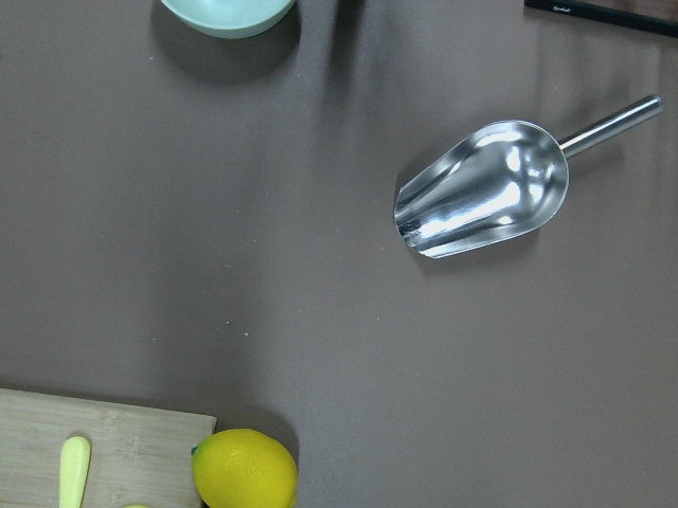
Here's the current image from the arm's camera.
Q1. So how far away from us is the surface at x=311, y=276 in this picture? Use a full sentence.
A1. The depth of the surface at x=311, y=276 is 17.2 inches.

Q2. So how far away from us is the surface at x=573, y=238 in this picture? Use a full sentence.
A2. The depth of the surface at x=573, y=238 is 17.9 inches.

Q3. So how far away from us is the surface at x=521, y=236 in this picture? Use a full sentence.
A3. The depth of the surface at x=521, y=236 is 17.8 inches.

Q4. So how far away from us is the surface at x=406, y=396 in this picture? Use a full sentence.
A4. The depth of the surface at x=406, y=396 is 17.2 inches.

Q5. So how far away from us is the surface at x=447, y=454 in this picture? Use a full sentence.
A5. The depth of the surface at x=447, y=454 is 17.2 inches.

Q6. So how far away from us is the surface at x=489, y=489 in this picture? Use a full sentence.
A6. The depth of the surface at x=489, y=489 is 17.2 inches.

